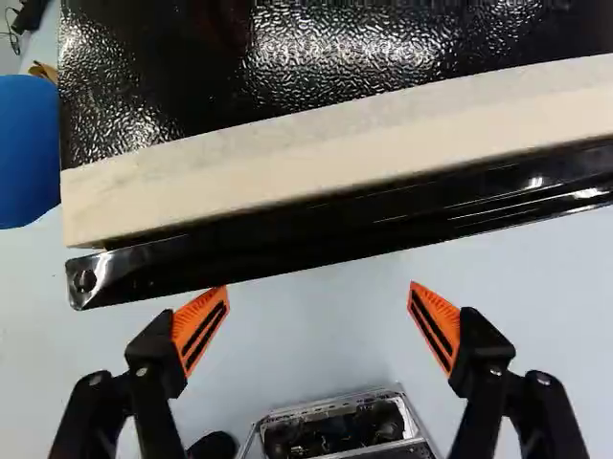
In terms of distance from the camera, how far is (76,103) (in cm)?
15.0

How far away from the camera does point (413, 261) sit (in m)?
0.902

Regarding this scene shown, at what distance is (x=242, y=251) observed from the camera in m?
0.143

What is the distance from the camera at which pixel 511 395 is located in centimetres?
10.1

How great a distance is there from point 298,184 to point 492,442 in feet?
0.454

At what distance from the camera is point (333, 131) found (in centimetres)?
13.4

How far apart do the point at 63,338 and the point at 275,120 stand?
1425 millimetres

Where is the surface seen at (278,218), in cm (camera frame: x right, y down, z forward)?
(-2.3, -1.3, 14.1)

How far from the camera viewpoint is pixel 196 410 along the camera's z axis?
2.908ft

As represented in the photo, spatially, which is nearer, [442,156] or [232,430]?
[442,156]

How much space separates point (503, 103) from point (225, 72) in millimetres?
170

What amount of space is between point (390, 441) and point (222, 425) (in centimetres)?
62.5

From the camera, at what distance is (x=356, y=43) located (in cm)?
14.2

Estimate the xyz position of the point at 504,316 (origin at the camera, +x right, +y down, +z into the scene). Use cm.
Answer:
(72.5, 30.1, 86.8)

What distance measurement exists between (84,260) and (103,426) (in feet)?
0.324

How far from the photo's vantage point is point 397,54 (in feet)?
0.459

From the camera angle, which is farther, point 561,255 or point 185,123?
point 561,255

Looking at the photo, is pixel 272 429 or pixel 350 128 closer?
pixel 350 128

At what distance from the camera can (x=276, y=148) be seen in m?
0.135

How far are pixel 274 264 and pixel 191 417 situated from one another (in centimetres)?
110.7

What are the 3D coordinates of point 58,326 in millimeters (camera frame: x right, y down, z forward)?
(-1113, 382, 956)
